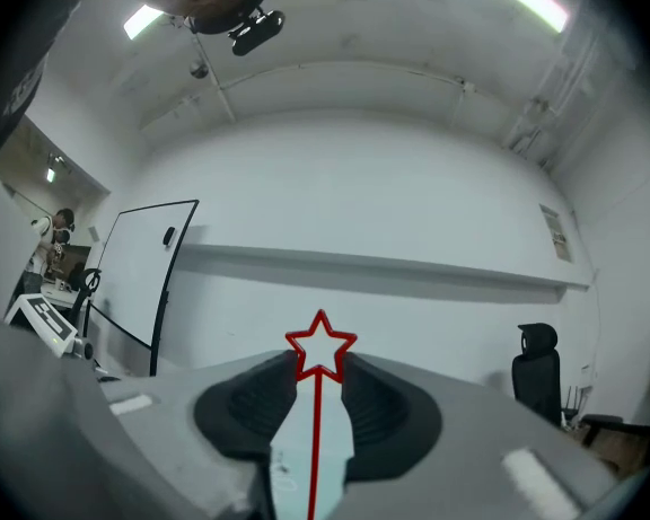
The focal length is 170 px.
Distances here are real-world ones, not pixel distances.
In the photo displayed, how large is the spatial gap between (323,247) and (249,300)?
55.3 cm

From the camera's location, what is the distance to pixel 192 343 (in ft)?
2.872

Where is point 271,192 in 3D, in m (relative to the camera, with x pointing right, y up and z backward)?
(-0.351, 0.449, -1.058)

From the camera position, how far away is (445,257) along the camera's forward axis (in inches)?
32.75

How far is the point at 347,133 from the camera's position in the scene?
1268 millimetres

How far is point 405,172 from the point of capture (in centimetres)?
107.3

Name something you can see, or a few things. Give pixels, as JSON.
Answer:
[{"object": "star stick", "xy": [314, 455]}]

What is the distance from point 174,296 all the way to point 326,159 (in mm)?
1509

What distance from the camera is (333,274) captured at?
3.301ft

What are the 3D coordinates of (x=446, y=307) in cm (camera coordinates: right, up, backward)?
(74.0, -28.2, -89.3)

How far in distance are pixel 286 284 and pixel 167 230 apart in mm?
800

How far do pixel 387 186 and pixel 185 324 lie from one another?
163.8 centimetres

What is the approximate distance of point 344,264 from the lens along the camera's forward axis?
1.019 m

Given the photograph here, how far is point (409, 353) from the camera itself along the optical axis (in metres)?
0.816

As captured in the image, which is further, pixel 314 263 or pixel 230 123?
pixel 230 123

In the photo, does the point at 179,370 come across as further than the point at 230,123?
No

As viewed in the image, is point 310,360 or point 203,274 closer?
point 310,360

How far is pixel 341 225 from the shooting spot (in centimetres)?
93.6
